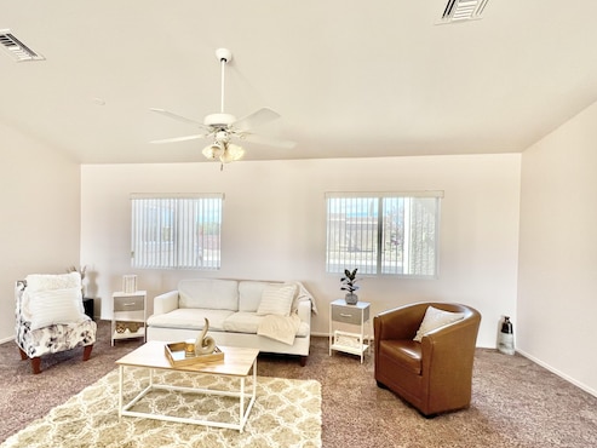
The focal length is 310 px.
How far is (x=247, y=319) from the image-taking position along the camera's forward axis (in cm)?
361

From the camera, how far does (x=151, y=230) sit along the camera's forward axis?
4779mm

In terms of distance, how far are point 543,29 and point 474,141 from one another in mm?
1765

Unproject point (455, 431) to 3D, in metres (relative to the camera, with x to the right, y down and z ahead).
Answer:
(1.18, 1.59, 2.38)

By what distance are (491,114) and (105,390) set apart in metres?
4.69

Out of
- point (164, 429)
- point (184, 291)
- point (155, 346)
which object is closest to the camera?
point (164, 429)

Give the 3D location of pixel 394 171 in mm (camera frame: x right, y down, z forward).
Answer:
(1312, -725, 4538)

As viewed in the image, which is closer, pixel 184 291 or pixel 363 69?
pixel 363 69

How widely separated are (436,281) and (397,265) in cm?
55

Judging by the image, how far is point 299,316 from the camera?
3650 mm

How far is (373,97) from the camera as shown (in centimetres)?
318

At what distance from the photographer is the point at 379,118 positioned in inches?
140

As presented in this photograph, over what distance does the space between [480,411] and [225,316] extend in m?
2.71

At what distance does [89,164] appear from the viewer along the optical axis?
4.86 m

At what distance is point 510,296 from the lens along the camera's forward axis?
435 cm

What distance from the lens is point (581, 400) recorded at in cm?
296

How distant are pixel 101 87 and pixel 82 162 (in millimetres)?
2423

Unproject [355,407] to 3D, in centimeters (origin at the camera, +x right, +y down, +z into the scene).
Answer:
(48, 159, 262)

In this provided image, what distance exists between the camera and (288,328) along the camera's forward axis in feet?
11.2

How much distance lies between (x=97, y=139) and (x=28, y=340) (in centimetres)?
267

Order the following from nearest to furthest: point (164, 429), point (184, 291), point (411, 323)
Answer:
point (164, 429) < point (411, 323) < point (184, 291)

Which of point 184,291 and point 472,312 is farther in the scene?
point 184,291

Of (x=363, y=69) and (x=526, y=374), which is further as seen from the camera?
(x=526, y=374)
